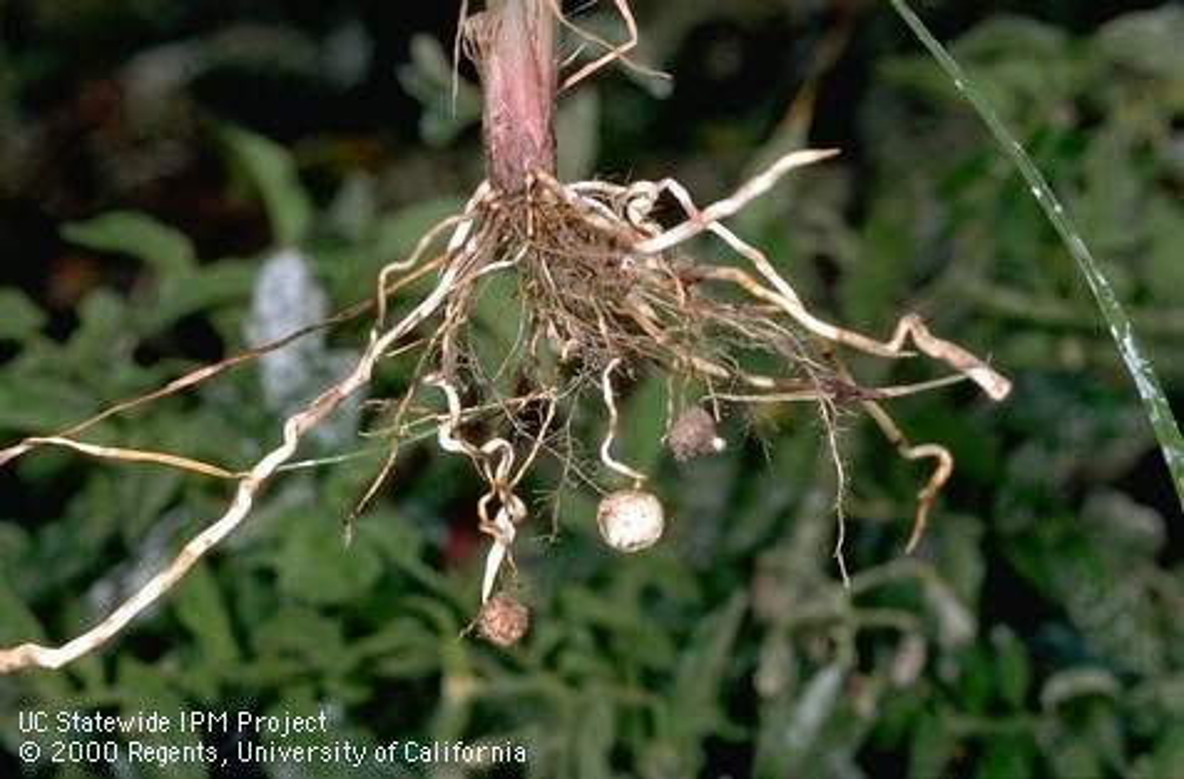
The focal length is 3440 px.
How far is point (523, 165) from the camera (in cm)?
48.6
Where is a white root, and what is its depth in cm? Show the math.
Pixel: (613, 429)
Edge pixels: (605, 367), (635, 484)
Size in pixels = sqrt((635 - 605)^2 + (484 - 367)^2) = 121 px
Actual size ≈ 1.7 cm
Depth = focal length * actual size / size in pixels = 3440 * 1.7 / 121 = 48.3 cm
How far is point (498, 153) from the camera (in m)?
0.49
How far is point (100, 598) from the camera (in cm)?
63.5
